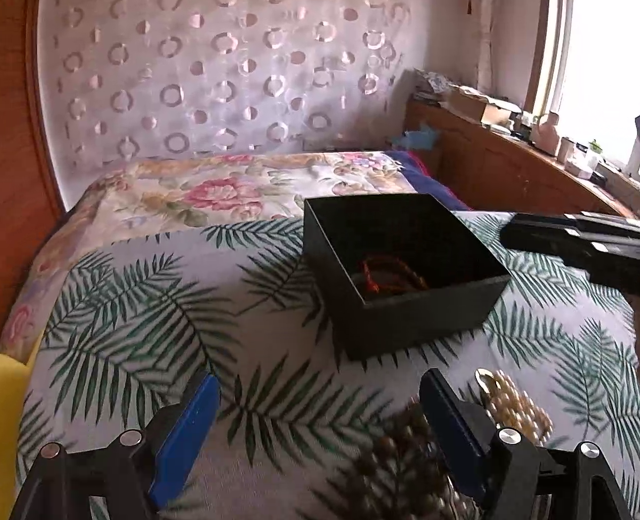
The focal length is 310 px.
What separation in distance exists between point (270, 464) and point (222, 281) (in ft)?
0.511

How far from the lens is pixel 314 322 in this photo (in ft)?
0.742

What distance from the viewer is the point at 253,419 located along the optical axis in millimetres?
162

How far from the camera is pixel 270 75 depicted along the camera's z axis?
1.675 meters

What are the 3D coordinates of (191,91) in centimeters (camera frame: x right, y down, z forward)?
(-77.1, -104.7, 157.0)

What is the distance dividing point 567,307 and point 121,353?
427 millimetres

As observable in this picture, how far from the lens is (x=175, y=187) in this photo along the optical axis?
103.9 centimetres

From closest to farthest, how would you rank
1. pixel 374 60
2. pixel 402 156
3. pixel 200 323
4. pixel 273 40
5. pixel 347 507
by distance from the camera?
pixel 347 507 < pixel 200 323 < pixel 402 156 < pixel 273 40 < pixel 374 60

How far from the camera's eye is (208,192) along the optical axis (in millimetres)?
1011

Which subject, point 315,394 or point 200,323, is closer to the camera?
point 315,394

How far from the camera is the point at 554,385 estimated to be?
0.607ft

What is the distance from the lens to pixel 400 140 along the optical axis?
1758 mm

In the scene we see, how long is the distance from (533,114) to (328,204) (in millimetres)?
1946

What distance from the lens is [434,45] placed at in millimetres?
1763

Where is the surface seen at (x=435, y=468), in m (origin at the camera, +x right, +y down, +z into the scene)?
(0.068, 0.118, 0.140)

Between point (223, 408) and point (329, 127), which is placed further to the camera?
point (329, 127)

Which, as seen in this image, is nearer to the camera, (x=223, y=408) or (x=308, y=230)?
(x=223, y=408)

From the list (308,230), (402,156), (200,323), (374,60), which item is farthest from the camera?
(374,60)

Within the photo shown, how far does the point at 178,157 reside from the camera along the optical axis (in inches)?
70.68

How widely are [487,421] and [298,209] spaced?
893mm

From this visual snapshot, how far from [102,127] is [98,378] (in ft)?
6.582

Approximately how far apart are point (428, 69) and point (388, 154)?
1103 mm

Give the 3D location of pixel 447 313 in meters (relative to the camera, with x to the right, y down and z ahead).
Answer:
(0.087, 0.035, 0.197)
